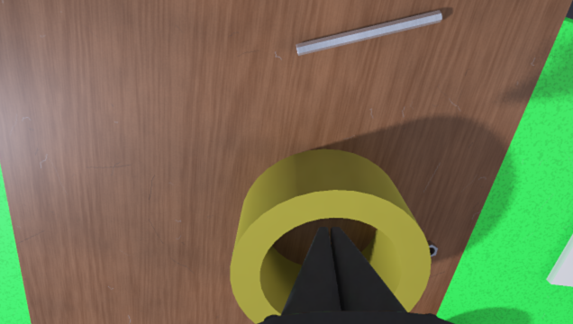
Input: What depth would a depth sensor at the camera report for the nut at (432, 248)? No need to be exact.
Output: 9 inches.
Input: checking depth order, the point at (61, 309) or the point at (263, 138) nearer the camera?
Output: The point at (263, 138).
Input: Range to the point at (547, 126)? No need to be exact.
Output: 8 inches.
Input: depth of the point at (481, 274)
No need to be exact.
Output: 10 inches.
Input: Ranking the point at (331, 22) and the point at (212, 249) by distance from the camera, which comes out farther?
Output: The point at (212, 249).
